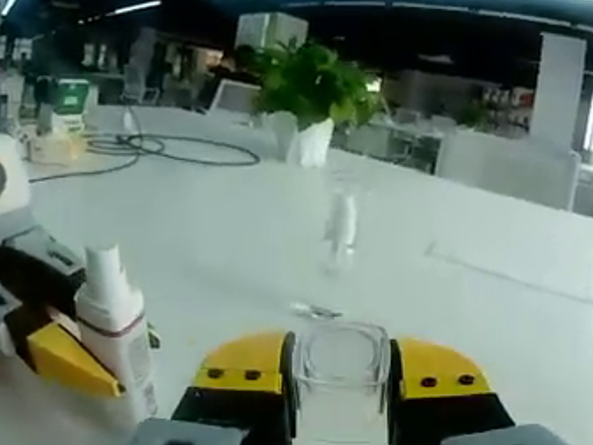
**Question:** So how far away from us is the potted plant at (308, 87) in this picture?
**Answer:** About 83.4 cm

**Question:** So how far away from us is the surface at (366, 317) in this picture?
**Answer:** About 33.3 cm

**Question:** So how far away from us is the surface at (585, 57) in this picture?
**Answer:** About 352.2 cm

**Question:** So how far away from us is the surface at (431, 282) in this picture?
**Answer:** About 41.2 cm

